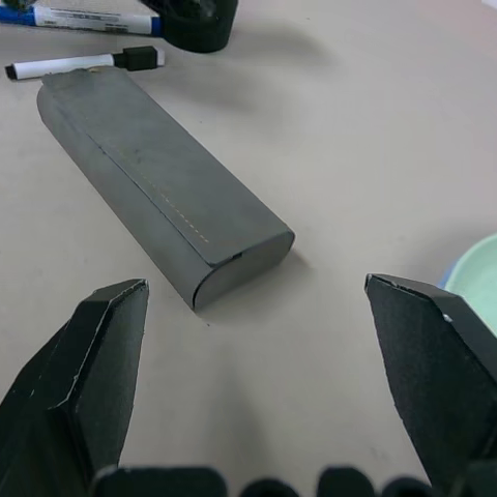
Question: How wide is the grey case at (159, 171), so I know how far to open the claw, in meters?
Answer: 0.051 meters

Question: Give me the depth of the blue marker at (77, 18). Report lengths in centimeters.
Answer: 28.6 centimeters

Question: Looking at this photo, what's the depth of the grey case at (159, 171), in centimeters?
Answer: 17.4 centimeters

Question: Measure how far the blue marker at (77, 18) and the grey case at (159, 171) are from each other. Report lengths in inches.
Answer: 7.4 inches

